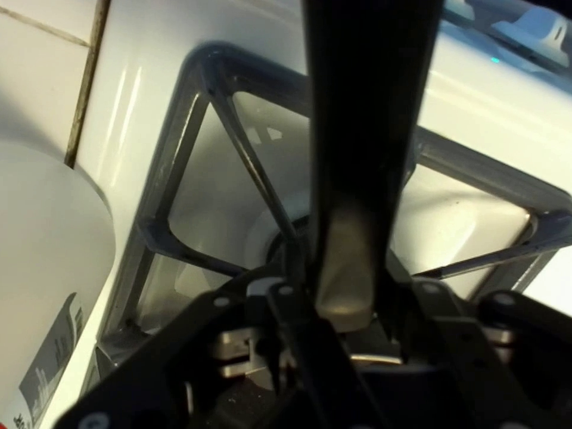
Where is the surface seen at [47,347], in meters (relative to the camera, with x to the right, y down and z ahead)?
(-0.095, 0.053, 0.168)

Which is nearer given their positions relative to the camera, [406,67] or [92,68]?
[406,67]

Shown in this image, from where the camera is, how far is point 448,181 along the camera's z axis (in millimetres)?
302

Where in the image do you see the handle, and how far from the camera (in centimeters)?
(372, 107), 9.4 centimeters

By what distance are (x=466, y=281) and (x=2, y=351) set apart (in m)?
0.292

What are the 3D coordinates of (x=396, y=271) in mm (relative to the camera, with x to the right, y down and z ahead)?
(36, 19, 144)

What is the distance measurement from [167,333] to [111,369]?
0.798 feet

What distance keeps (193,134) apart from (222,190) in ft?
0.146

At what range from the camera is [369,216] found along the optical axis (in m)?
0.118

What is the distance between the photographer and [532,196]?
0.282 metres

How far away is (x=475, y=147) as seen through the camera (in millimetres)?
268

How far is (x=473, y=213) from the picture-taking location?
0.311 metres

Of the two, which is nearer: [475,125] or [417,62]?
[417,62]

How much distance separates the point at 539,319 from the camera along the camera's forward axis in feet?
0.375

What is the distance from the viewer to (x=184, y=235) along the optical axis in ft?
0.963

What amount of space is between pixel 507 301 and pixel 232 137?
0.155 metres

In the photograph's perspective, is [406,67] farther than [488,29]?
No

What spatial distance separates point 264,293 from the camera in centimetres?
13.0
